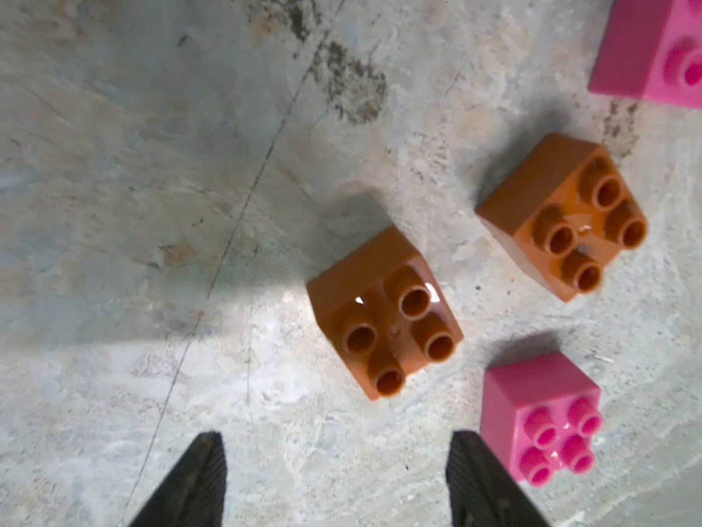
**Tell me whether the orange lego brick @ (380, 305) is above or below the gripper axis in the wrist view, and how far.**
Offset is 1.8 cm up.

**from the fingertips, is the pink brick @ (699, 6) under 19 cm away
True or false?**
True.

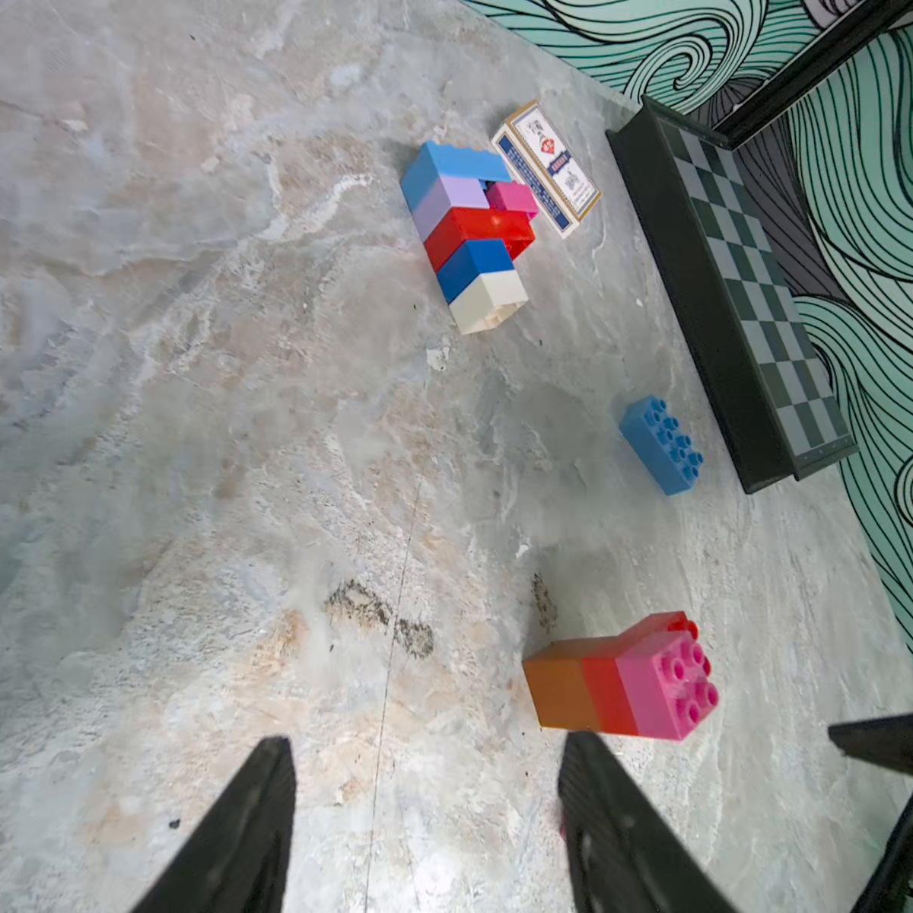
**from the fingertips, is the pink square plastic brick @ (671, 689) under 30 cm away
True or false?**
True.

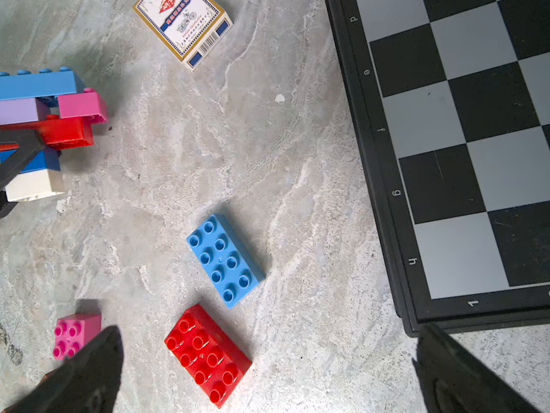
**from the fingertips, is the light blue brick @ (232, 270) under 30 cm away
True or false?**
True.

